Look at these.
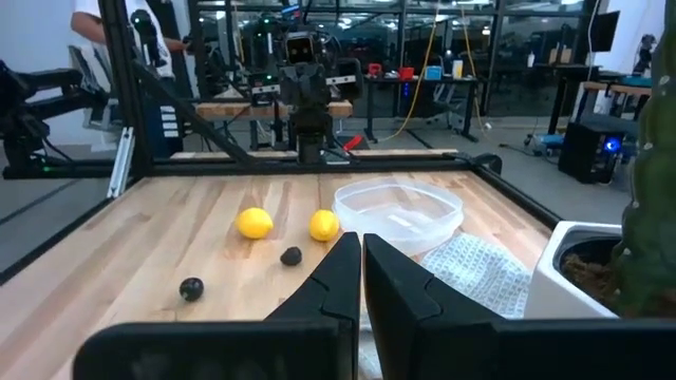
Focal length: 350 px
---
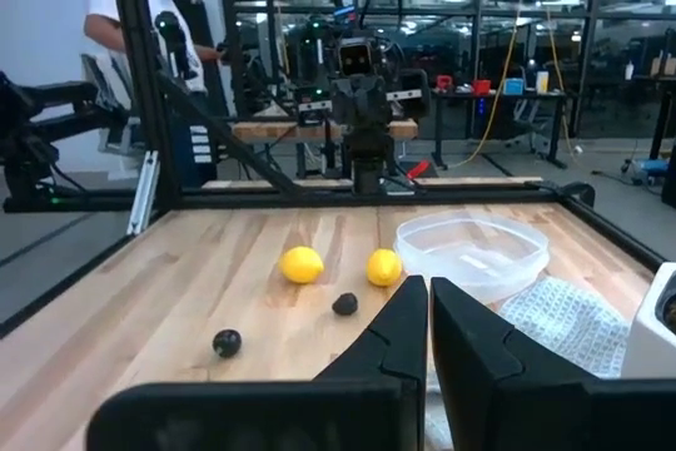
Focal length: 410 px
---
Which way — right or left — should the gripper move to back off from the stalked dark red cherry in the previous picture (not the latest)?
right

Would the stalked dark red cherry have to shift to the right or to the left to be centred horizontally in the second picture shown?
right

